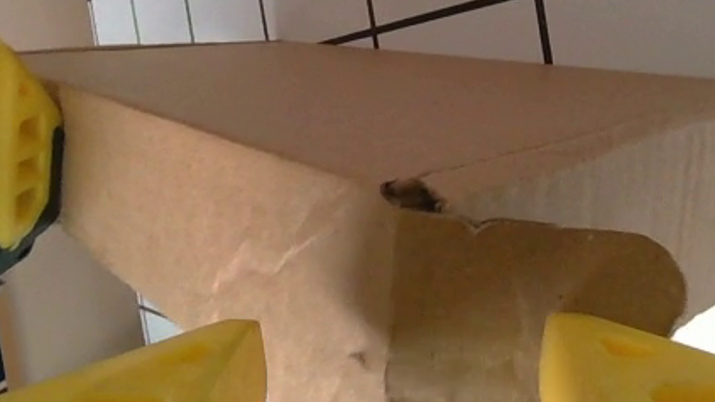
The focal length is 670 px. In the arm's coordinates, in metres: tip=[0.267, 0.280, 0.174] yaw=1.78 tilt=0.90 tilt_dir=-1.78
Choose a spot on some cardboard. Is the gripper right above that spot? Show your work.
Cardboard: pixel (227, 166)
Going straight down, the gripper lands at: (414, 348)
Error right in the picture ≈ -0.051 m
Error up in the picture ≈ 0.018 m
Picture right, in the arm's axes = (cos(yaw), sin(yaw)) = (cos(1.78), sin(1.78)) = (-0.208, 0.978)
Picture up, in the arm's axes = (-sin(yaw), cos(yaw)) = (-0.978, -0.208)
Move = error right × picture right + error up × picture up = -0.051 × (-0.208, 0.978) + 0.018 × (-0.978, -0.208) = (-0.007, -0.054) m
Target = tip + move = (0.267, 0.280) + (-0.007, -0.054) = (0.260, 0.226) m
Length of the move = √((-0.007)² + (-0.054)²) = 0.054 m
Lined up (within 0.02 m)? 0.054 ≥ 0.02, so no
